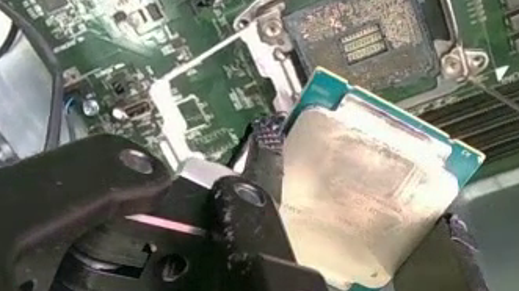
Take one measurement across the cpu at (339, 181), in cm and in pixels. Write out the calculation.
Real size ≈ 4.0 cm
Edges: (282, 150), (426, 229)
Size in pixels = √((426 − 282)² + (229 − 150)²) = 164 px
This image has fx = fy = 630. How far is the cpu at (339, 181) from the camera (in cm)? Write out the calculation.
Distance from the camera = focal length × real size / size in pixels = 630 × 4.0 / 164 = 15.4 cm
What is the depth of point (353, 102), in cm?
13.5
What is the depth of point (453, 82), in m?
0.29
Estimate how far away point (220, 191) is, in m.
0.11
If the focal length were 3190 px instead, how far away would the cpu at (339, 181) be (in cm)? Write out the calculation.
Distance from the camera = focal length × real size / size in pixels = 3190 × 4.0 / 164 = 77.8 cm
